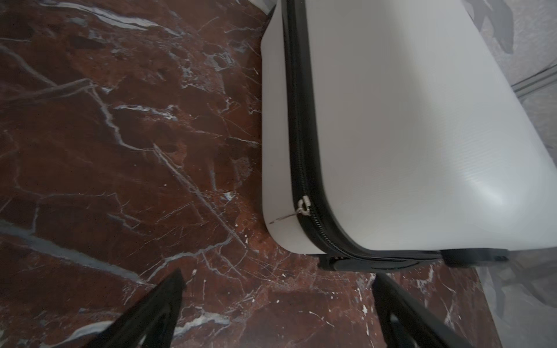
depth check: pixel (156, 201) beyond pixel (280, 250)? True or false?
False.
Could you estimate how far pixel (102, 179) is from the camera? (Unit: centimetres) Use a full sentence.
Pixel (102, 179) sits 17.2 centimeters from the camera.
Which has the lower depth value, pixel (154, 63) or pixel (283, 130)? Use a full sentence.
When pixel (154, 63) and pixel (283, 130) are compared by distance to the camera, the closer is pixel (283, 130).
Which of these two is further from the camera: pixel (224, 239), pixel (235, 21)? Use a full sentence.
As for pixel (224, 239) and pixel (235, 21), the farther away is pixel (235, 21).
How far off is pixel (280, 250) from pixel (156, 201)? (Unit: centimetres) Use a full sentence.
The actual distance between pixel (156, 201) and pixel (280, 250) is close to 14.6 centimeters.
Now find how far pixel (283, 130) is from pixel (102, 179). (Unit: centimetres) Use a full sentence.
The 3D distance between pixel (102, 179) and pixel (283, 130) comes to 16.9 centimeters.
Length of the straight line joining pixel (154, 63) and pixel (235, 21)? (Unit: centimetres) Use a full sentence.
Pixel (154, 63) and pixel (235, 21) sit about 17.4 centimeters from each other.
